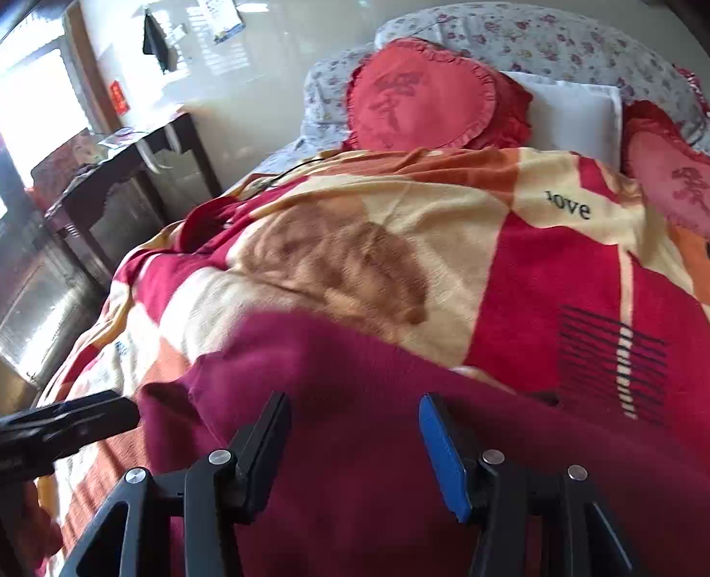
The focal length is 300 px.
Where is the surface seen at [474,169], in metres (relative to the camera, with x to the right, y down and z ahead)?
(0.130, -0.134, 0.292)

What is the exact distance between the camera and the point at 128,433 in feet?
0.624

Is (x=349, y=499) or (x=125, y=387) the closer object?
(x=349, y=499)

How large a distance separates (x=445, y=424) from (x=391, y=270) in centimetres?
16.8

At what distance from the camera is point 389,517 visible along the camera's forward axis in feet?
0.325

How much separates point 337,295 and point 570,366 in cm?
18.6

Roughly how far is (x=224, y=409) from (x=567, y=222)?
1.070 feet

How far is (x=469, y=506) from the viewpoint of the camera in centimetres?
5.6

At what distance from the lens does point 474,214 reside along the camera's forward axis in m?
0.256

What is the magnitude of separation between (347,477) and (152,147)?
1630 mm

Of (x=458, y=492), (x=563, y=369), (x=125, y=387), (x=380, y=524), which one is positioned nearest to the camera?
(x=458, y=492)

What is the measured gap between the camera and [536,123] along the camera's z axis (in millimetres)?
392

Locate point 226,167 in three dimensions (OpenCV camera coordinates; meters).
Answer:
(-0.718, -0.708, 1.496)

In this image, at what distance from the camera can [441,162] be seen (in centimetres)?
31.3

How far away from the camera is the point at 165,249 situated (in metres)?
0.378

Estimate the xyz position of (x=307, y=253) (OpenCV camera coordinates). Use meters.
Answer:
(-0.042, -0.032, 0.266)

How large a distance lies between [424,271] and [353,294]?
0.062 meters

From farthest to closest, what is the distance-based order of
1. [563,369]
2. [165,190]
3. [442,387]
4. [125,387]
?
[165,190] → [125,387] → [563,369] → [442,387]

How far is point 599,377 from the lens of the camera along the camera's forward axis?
0.161 meters

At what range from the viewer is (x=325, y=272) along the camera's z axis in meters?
0.256

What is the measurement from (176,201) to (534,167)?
7.130 feet

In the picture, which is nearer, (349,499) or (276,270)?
(349,499)

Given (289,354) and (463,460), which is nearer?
(463,460)
